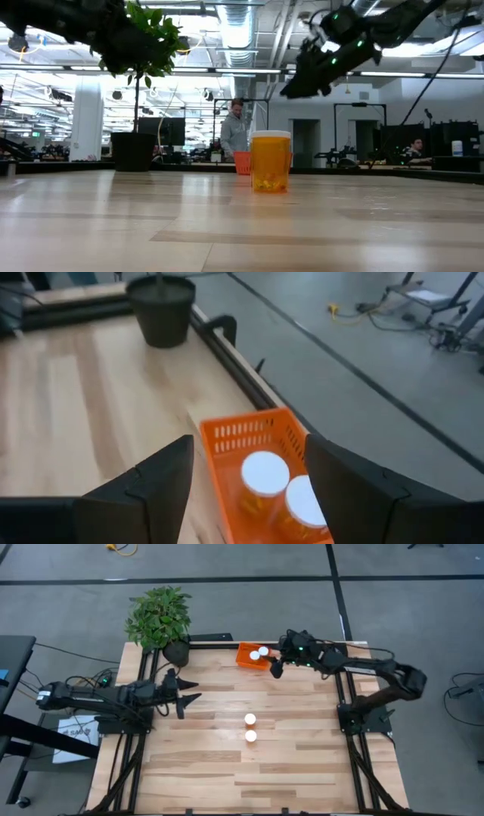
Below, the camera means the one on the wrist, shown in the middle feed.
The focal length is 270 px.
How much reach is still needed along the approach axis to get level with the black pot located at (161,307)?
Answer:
34.4 centimeters
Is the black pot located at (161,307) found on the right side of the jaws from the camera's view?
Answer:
no
